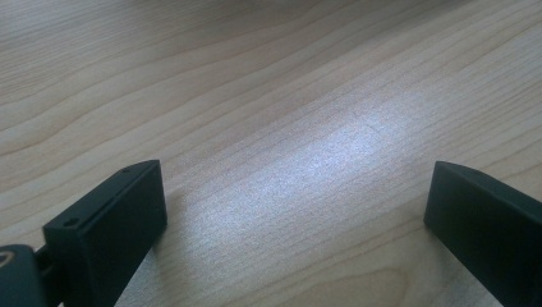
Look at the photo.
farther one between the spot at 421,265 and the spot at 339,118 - The spot at 339,118.
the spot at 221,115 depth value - 0.148 meters.
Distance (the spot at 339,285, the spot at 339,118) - 0.081 meters.
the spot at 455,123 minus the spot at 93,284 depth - 0.083 meters.
